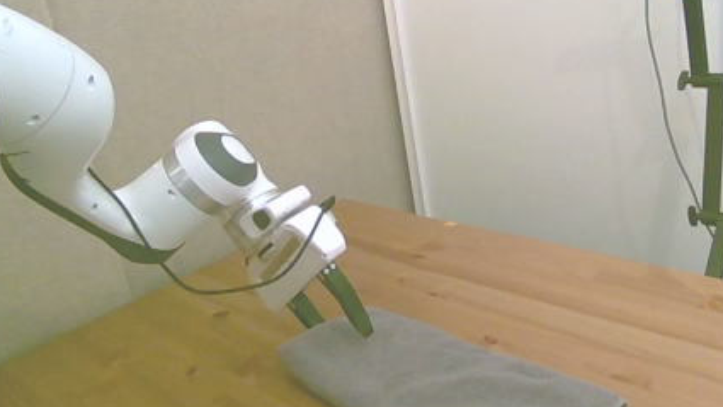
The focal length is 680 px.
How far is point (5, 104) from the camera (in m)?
0.534
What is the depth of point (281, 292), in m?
0.900
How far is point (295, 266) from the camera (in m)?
0.857
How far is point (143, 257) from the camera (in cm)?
78.3
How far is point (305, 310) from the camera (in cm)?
90.3
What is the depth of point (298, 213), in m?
0.826
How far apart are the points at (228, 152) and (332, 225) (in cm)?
15.2
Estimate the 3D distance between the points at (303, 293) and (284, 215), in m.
0.148
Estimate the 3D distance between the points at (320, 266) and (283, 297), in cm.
10.8
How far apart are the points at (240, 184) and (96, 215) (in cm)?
15.6
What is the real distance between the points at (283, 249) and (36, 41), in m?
0.406
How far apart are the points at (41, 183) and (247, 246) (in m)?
0.278
